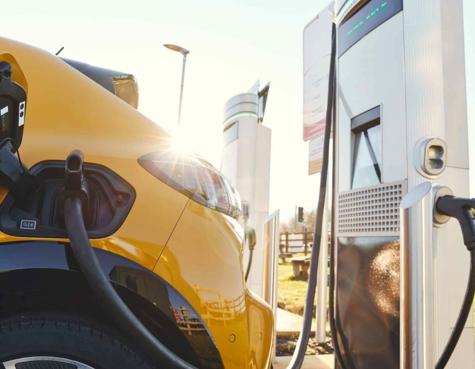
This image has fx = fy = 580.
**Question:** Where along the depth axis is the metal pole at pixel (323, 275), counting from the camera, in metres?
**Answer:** Around 4.331 m.

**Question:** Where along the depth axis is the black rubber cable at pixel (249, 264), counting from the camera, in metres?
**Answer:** Around 4.403 m.

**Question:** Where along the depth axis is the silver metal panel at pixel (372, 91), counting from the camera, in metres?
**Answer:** Around 2.964 m.

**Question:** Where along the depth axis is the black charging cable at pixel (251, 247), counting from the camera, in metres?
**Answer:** Around 4.714 m.

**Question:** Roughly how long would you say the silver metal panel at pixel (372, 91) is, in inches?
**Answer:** Around 33.8 in, longest side.

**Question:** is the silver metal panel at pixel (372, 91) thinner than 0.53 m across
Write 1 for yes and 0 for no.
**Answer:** 1

